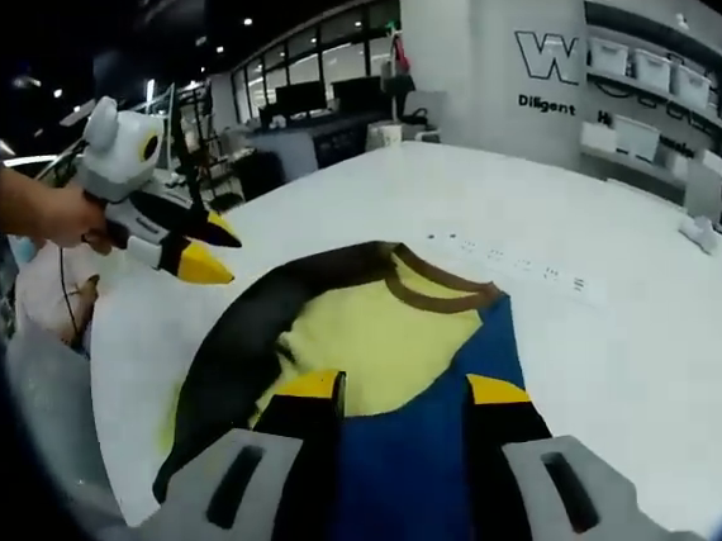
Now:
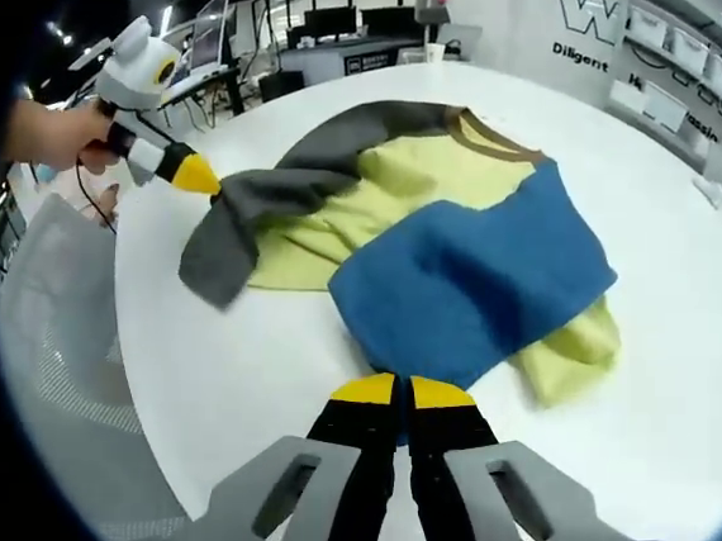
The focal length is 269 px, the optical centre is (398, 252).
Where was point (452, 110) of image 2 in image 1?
[385, 248]
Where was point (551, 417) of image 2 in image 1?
out of view
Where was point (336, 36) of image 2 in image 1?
[307, 112]
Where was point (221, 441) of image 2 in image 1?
out of view
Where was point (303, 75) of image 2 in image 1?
[275, 156]
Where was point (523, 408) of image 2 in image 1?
out of view
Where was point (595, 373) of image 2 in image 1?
out of view
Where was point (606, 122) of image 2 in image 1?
[578, 188]
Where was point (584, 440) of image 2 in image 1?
out of view
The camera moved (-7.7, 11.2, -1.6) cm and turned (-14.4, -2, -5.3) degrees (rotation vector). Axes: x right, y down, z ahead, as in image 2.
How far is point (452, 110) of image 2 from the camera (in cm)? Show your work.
Same point in image 1: (385, 248)
Lens distortion: too large to triangulate
Depth: about 33.1 cm
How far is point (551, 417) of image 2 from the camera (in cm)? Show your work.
Same point in image 1: out of view, so can't triangulate
Depth: about 12.1 cm
